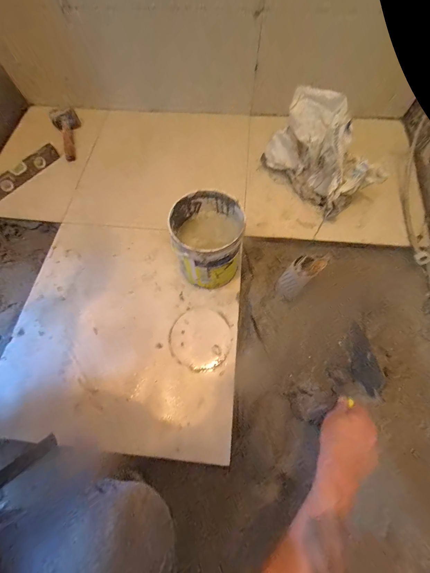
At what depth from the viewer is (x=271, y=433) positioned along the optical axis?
1.730 feet

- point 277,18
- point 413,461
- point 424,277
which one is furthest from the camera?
point 277,18

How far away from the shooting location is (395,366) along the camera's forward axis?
22.82 inches

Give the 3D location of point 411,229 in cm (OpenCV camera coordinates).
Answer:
(60.6, -17.5, 70.4)

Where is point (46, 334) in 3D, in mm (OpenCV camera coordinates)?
(-441, 126, 598)

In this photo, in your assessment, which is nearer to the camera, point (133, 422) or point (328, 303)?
point (133, 422)

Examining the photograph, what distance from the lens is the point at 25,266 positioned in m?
0.734

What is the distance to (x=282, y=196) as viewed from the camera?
2.543ft

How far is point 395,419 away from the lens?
530 millimetres

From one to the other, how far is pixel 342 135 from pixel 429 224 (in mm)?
401

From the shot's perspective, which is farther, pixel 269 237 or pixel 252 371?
pixel 269 237

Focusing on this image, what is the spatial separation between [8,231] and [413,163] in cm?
133.9

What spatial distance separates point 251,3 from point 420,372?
43.85 inches

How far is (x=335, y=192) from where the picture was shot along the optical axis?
654 millimetres

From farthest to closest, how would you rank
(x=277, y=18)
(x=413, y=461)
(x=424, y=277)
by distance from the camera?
(x=277, y=18) > (x=424, y=277) > (x=413, y=461)

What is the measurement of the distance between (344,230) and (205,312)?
51.0 cm

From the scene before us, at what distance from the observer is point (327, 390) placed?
1.810 feet

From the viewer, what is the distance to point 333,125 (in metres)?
0.629

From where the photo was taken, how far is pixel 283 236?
726 mm

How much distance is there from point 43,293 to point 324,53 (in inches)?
51.27

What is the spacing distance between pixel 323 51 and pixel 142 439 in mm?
1406

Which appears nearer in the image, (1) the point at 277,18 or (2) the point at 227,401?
(2) the point at 227,401

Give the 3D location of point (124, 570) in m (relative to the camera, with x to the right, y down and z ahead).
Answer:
(-0.076, 0.239, 0.192)
